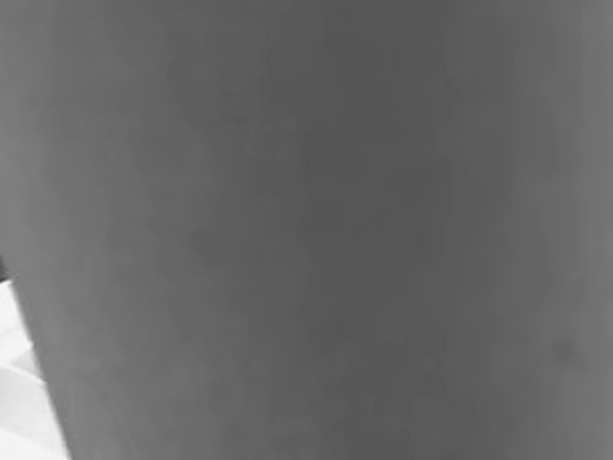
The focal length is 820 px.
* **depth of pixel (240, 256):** 4.7 centimetres
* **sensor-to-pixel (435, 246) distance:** 4.5 centimetres
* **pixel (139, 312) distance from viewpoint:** 5.1 centimetres
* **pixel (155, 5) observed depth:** 4.3 centimetres
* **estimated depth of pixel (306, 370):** 4.9 centimetres
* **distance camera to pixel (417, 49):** 4.2 centimetres
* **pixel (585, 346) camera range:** 4.7 centimetres
